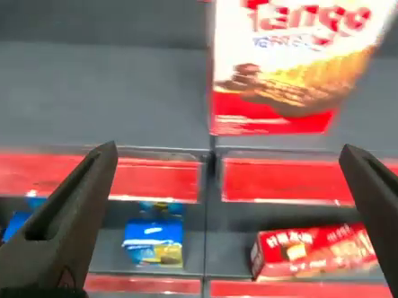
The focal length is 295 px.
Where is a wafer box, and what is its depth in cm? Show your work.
Position in the image: (283, 63)
Endpoints: (213, 67), (365, 67)
Size in pixels = 365 − 213 = 152 px
Real size ≈ 10.1 cm
Depth = focal length × real size ÷ size in pixels = 295 × 10.1 ÷ 152 = 19.6 cm
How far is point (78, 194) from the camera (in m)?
0.091
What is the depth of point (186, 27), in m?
0.344
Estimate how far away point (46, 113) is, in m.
0.261
